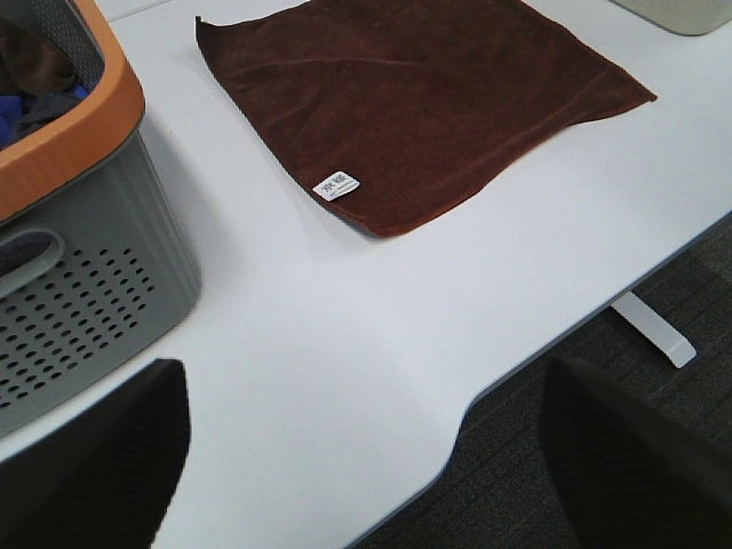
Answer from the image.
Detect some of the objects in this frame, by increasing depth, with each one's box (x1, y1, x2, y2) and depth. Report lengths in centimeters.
- gray plastic laundry basket: [0, 0, 200, 436], 32.2 cm
- dark crumpled clothing: [10, 93, 82, 143], 43.9 cm
- brown cloth: [0, 18, 77, 96], 47.2 cm
- brown cloth: [197, 0, 655, 236], 52.8 cm

